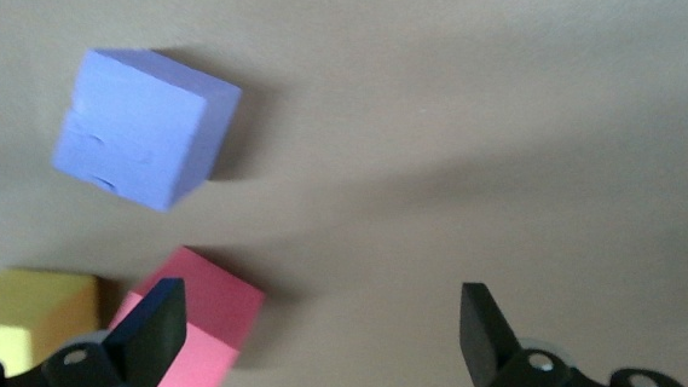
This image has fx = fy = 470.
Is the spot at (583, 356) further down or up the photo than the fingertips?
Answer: down
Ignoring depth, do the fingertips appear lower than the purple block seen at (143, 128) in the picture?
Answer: yes
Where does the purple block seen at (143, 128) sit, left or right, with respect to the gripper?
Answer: left
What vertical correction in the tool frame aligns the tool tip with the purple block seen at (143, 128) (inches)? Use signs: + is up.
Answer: 2.3
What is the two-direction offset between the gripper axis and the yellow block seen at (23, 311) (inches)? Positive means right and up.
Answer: [-6.6, -1.7]
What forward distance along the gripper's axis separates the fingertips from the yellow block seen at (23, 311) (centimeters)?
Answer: 8.2
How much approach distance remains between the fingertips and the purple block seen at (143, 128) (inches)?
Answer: 2.2
